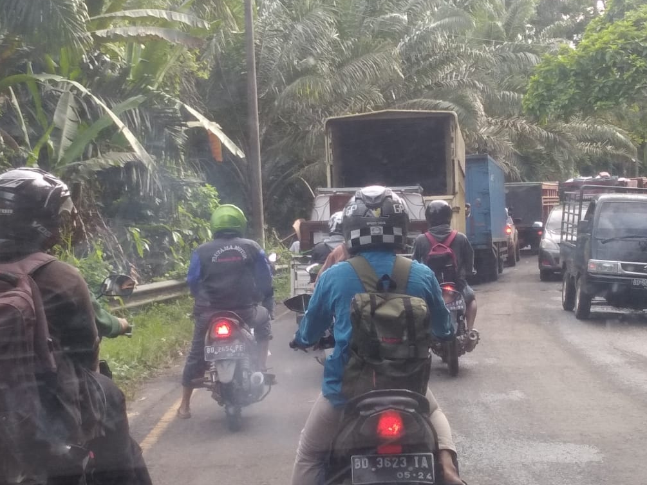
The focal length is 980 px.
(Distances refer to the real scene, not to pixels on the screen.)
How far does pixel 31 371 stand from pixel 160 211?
48.2ft

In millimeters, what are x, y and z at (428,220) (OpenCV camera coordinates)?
(1060, -224, 9896)

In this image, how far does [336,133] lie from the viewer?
18469 mm

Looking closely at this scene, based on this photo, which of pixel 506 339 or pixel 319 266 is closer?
pixel 319 266

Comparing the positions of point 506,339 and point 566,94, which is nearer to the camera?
point 506,339

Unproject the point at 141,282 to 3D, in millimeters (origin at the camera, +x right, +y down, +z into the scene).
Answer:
(-2968, 655, 15897)

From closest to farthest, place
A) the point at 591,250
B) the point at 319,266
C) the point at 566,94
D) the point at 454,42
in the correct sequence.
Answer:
the point at 319,266 → the point at 591,250 → the point at 566,94 → the point at 454,42

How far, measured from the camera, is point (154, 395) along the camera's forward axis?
9187 millimetres

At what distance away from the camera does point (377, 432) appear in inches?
148

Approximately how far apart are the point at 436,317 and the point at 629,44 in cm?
1813

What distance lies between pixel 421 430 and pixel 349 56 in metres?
22.4

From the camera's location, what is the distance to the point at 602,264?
14.7 m

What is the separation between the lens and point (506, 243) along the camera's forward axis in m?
26.0

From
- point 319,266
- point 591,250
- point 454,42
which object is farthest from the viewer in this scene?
point 454,42

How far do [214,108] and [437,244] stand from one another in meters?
16.2

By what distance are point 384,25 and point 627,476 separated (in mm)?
22056

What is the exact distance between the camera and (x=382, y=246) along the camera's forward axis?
4276 millimetres

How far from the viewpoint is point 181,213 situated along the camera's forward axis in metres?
18.2

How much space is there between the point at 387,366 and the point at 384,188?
935mm

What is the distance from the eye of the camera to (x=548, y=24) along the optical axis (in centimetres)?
4881

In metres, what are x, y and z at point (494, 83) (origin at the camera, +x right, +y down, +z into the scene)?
(5.64, -5.25, 32.43)

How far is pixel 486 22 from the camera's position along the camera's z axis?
1366 inches

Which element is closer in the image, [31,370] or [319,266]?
[31,370]
